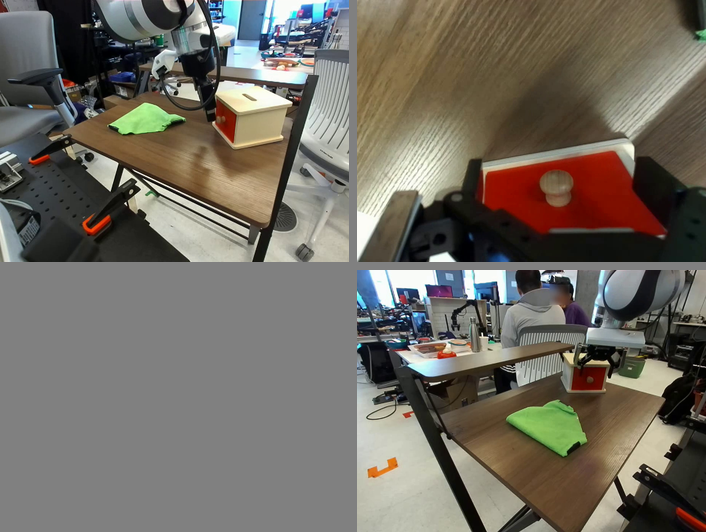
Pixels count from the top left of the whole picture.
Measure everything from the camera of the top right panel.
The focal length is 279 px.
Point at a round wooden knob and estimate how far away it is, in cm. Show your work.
Location: (557, 185)
Edge pixels: (556, 170), (556, 207)
Size in pixels = 207 - 170 = 37 px
Actual size: about 2.8 cm
Distance = focal length * actual size / size in pixels = 279 * 2.8 / 37 = 21.1 cm
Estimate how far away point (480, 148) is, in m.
0.254
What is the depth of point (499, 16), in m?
0.193
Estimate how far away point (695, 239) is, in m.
0.085
